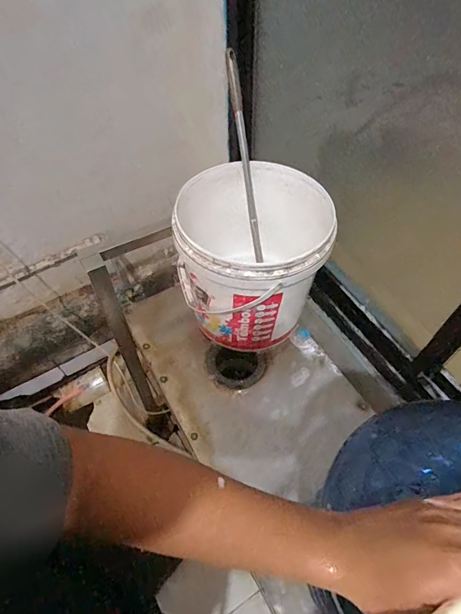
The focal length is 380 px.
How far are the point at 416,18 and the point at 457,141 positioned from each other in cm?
26.6

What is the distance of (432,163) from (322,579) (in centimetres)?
89.7

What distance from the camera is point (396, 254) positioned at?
3.304 feet

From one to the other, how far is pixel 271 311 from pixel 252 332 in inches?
3.38

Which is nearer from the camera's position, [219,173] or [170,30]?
[219,173]

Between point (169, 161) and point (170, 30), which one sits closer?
point (170, 30)

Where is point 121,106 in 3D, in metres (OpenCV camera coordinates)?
(-0.329, -0.606, 1.137)

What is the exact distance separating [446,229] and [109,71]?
95.3cm

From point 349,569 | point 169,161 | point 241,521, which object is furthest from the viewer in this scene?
point 169,161

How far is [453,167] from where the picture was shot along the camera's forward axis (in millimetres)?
868

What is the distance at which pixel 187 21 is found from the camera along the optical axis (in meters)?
1.09

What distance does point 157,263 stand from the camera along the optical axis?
1.42 meters

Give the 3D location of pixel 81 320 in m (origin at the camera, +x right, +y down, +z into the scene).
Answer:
(-0.545, 0.049, 1.381)

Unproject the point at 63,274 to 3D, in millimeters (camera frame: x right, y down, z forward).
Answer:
(-545, -106, 1232)

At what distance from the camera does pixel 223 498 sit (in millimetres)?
336

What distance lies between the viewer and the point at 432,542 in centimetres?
26.8

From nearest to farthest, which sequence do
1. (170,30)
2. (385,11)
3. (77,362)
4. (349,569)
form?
(349,569), (385,11), (170,30), (77,362)

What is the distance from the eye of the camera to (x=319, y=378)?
33.15 inches

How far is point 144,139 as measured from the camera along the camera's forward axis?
51.29 inches

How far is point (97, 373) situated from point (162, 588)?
83.7cm

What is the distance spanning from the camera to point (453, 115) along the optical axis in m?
0.81

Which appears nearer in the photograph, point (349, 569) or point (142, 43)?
point (349, 569)

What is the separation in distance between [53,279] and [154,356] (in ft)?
1.90
